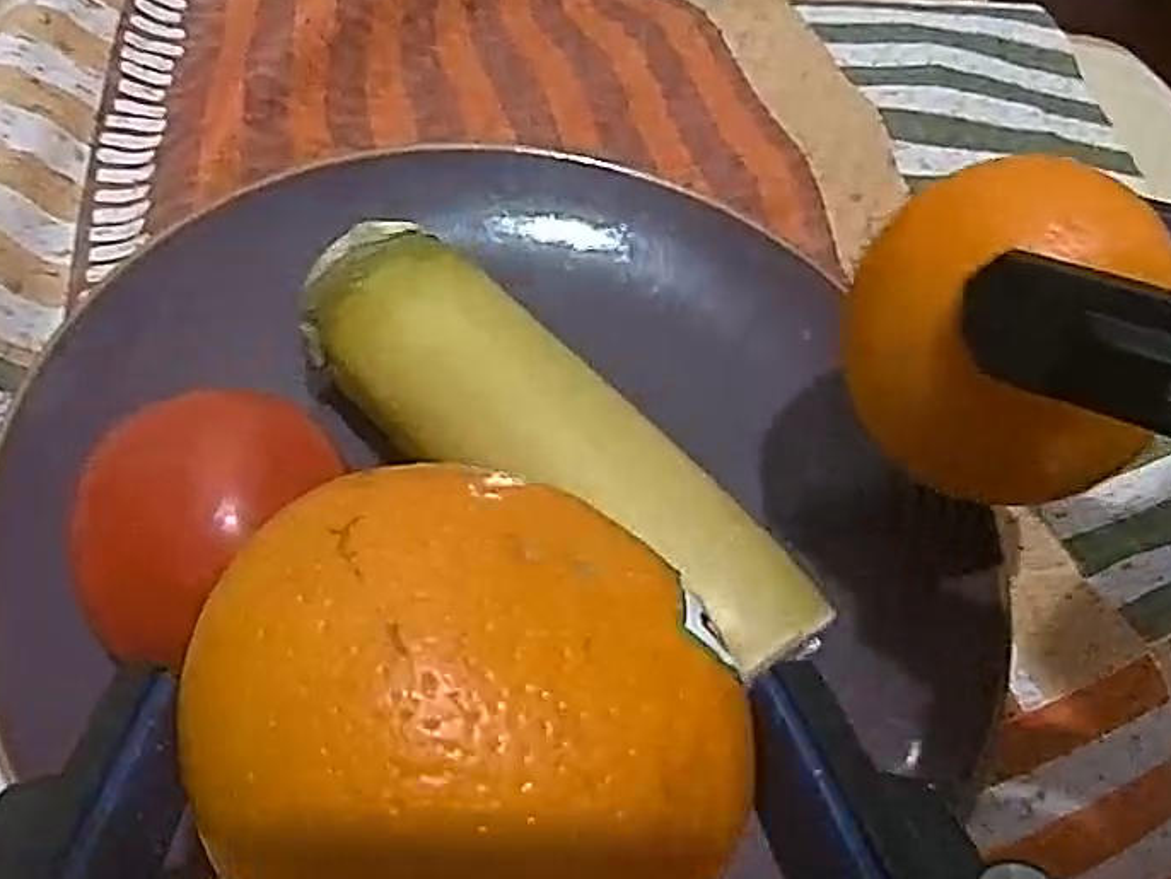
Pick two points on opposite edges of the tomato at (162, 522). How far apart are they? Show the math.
Physical span: about 4.5 cm
Endpoints: (84, 614), (272, 396)
Apparent span = sqrt((272 - 84)^2 + (614 - 396)^2) = 288 px
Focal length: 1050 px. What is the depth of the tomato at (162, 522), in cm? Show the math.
Distance from the camera = focal length * physical span / apparent span = 1050 * 4.5 / 288 = 16.4 cm
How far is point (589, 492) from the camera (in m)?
0.172
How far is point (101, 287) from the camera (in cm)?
20.7
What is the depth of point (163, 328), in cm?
20.6
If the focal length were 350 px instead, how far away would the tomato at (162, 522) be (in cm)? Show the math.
Distance from the camera = focal length * physical span / apparent span = 350 * 4.5 / 288 = 5.5 cm
